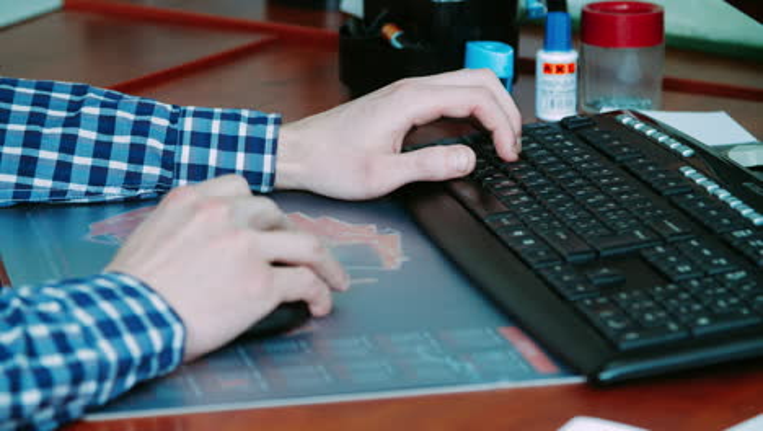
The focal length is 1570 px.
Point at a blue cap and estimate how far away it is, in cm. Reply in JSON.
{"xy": [491, 59], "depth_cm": 129.8}
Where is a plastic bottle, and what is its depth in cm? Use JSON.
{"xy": [556, 71], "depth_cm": 129.0}
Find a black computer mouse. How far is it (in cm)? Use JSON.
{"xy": [279, 320], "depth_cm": 95.6}
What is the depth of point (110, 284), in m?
0.92
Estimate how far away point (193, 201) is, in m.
0.98
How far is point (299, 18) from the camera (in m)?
1.63
